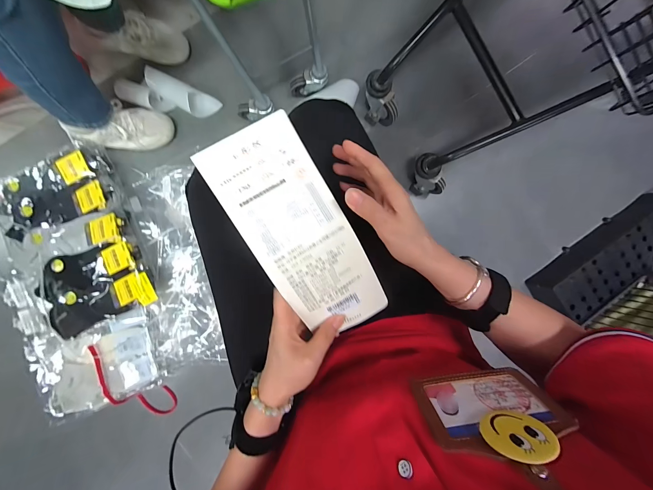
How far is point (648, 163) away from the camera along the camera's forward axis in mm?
933

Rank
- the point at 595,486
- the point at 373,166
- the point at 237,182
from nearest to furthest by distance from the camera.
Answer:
the point at 595,486
the point at 237,182
the point at 373,166

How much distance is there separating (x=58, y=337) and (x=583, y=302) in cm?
135.1

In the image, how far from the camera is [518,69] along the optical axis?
86.3 cm

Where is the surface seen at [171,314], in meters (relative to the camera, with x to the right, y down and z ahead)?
(-0.370, 0.165, 0.681)

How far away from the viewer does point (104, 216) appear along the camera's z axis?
26.78 inches

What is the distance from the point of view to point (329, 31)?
773mm

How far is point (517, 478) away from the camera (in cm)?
17.0

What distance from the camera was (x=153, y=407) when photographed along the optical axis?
2.488ft

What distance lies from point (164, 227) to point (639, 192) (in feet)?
4.73

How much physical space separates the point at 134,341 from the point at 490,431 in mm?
781

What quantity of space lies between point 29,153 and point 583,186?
164.9 cm

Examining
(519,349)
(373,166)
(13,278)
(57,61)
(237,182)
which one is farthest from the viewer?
(13,278)

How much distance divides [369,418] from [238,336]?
9.34 inches

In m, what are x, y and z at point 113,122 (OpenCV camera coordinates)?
(-0.489, -0.282, 0.658)

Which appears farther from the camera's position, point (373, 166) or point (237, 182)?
point (373, 166)

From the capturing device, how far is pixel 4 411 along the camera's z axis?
1018 mm

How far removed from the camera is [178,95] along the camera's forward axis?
0.75 m

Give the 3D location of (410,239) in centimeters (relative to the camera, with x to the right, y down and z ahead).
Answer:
(7.7, -0.5, 26.4)

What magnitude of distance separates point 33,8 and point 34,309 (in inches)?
24.10

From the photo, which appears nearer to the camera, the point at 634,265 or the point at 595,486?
the point at 595,486

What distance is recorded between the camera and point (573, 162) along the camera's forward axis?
0.93 meters

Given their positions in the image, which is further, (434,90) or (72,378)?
(434,90)
